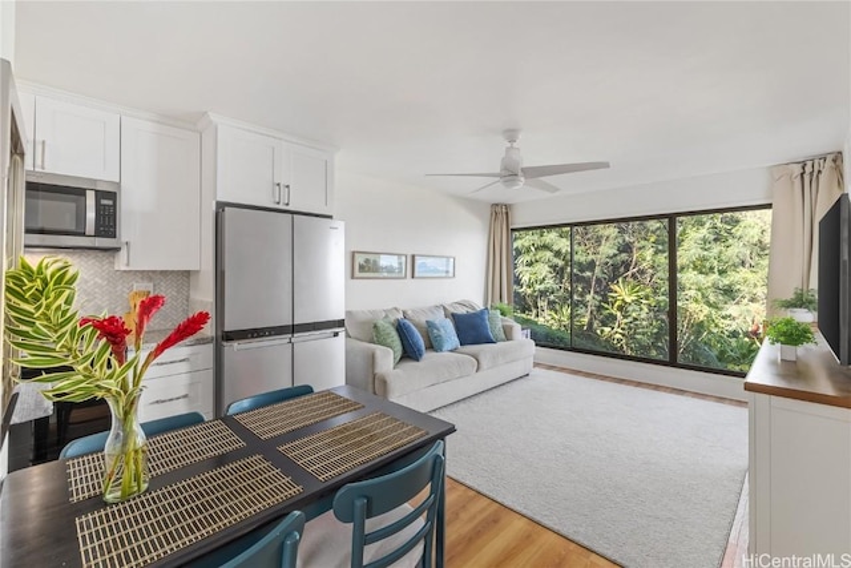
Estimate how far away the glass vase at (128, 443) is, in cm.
104.6
